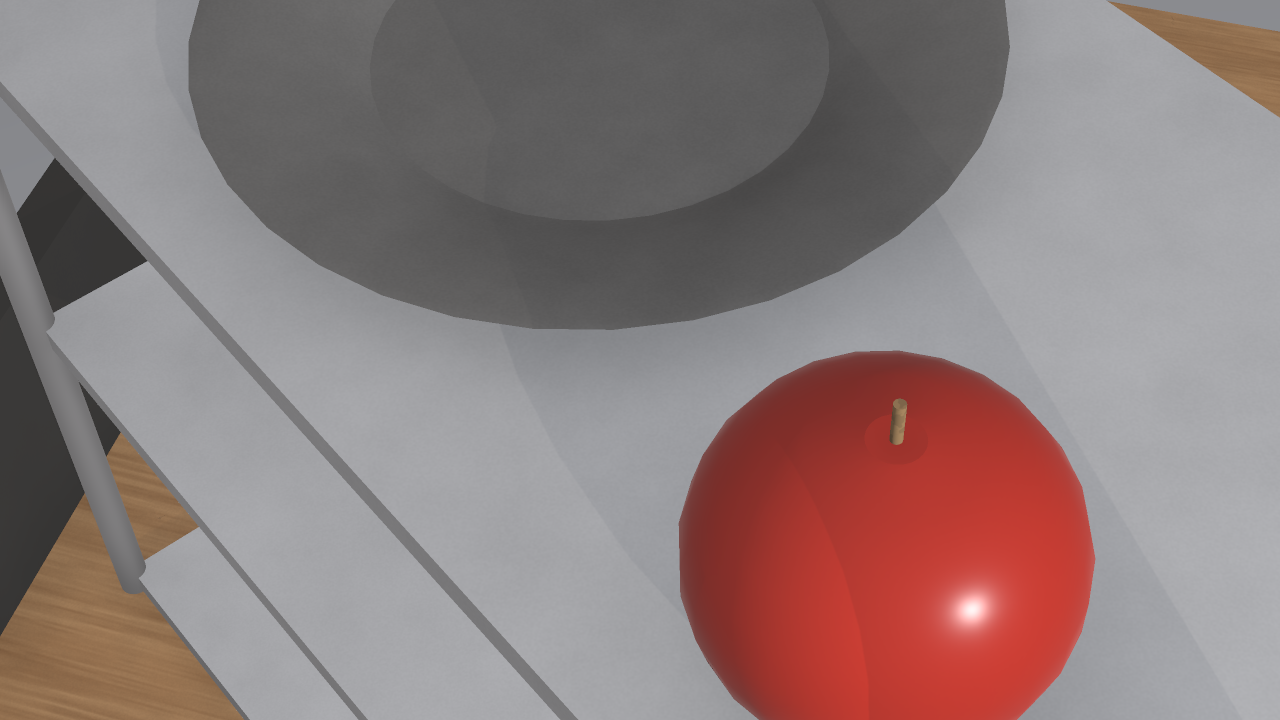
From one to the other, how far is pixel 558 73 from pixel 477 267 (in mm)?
78

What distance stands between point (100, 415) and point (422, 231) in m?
0.381

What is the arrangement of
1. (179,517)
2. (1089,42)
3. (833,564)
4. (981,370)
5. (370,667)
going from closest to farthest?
(833,564) < (981,370) < (1089,42) < (370,667) < (179,517)

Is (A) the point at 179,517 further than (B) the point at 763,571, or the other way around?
(A) the point at 179,517

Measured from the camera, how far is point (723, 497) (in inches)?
15.22

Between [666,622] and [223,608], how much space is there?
390mm

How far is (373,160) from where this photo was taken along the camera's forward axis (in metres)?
0.521

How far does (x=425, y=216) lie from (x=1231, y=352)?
193 millimetres

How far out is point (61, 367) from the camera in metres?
0.707

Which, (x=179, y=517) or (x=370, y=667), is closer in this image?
(x=370, y=667)

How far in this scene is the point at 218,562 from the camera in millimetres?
807

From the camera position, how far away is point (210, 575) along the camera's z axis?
80.3cm

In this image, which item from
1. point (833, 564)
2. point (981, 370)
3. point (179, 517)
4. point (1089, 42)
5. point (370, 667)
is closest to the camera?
point (833, 564)

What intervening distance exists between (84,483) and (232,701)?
0.097 meters

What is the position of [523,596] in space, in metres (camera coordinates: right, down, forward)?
(-0.025, 0.050, 0.447)

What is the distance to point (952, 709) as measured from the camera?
377 mm

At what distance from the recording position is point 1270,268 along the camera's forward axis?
50.1 cm

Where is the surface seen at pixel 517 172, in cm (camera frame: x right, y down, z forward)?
(-3.1, -4.7, 52.2)

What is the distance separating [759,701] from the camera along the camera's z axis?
0.389 meters

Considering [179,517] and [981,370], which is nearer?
[981,370]

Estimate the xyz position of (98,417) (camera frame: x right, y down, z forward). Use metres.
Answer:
(-0.217, 0.023, 0.839)

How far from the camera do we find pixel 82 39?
0.565 metres

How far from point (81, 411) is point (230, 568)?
10.7 cm
